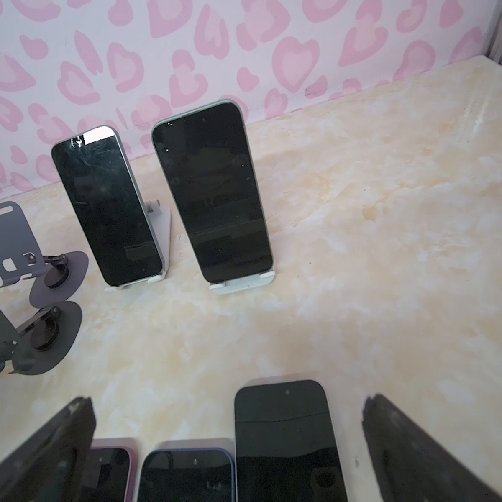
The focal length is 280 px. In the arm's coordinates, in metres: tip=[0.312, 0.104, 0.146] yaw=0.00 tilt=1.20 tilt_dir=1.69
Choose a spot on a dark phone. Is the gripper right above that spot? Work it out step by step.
Dark phone: pixel (288, 459)
Spot straight below the gripper: (282, 464)
Offset right in the picture ≈ 0.005 m
Offset up in the picture ≈ 0.003 m
Picture right, in the arm's axes = (cos(yaw), sin(yaw)) = (cos(0.00), sin(0.00)) = (1.000, 0.000)
Picture up, in the arm's axes = (-sin(yaw), cos(yaw)) = (0.000, 1.000)
Move = offset right × picture right + offset up × picture up = 0.005 × (1.000, 0.000) + 0.003 × (0.000, 1.000) = (0.005, 0.003) m
Target = tip + move = (0.312, 0.104) + (0.005, 0.003) = (0.317, 0.107) m
Length of the move = √(0.005² + 0.003²) = 0.006 m
Lined up (within 0.02 m)? 0.006 < 0.02, so yes
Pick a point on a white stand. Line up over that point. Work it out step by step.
White stand: pixel (260, 279)
Spot straight below the gripper: (282, 464)
Offset right in the picture ≈ -0.004 m
Offset up in the picture ≈ 0.140 m
Picture right, in the arm's axes = (cos(yaw), sin(yaw)) = (cos(0.00), sin(0.00)) = (1.000, 0.000)
Picture up, in the arm's axes = (-sin(yaw), cos(yaw)) = (0.000, 1.000)
Move = offset right × picture right + offset up × picture up = -0.004 × (1.000, 0.000) + 0.140 × (0.000, 1.000) = (-0.004, 0.140) m
Target = tip + move = (0.312, 0.104) + (-0.004, 0.140) = (0.308, 0.244) m
Length of the move = √((-0.004)² + 0.140²) = 0.140 m
Already lined up (within 0.02 m)? 0.140 ≥ 0.02, so no
